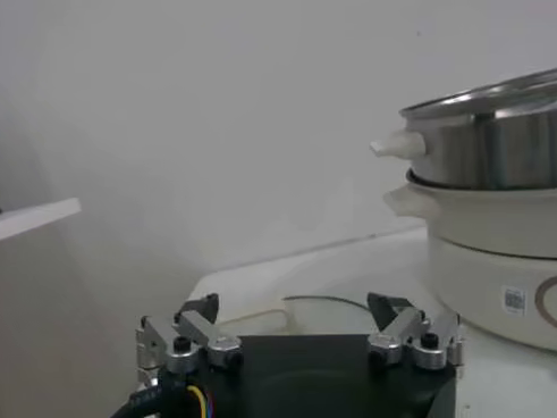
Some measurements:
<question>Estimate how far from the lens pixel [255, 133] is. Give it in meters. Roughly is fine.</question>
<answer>0.66 meters</answer>
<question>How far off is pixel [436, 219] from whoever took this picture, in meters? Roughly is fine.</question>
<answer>0.37 meters</answer>
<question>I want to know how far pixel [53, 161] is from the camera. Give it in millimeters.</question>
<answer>693 millimeters</answer>
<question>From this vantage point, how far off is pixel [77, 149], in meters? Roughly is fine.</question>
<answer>0.69 meters</answer>
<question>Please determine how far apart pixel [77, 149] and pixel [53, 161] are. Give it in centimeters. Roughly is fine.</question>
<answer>5 centimeters</answer>
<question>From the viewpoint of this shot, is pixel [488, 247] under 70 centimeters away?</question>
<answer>yes</answer>
